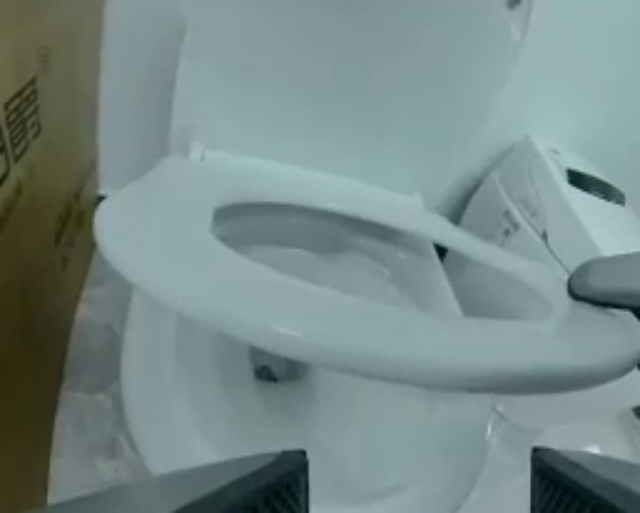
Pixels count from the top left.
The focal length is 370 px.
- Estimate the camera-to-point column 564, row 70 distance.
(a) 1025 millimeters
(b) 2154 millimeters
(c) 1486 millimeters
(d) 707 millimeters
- (d) 707 millimeters
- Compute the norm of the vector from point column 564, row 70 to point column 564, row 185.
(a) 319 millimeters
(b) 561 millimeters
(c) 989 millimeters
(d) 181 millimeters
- (a) 319 millimeters
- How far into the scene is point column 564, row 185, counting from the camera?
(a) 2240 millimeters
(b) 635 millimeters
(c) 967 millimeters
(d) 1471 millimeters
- (b) 635 millimeters
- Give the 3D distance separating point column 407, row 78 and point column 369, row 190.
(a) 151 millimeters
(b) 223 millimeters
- (a) 151 millimeters
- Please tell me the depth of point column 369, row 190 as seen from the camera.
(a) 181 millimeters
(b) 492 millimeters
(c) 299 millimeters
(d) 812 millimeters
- (b) 492 millimeters
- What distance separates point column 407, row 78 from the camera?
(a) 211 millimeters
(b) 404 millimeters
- (b) 404 millimeters
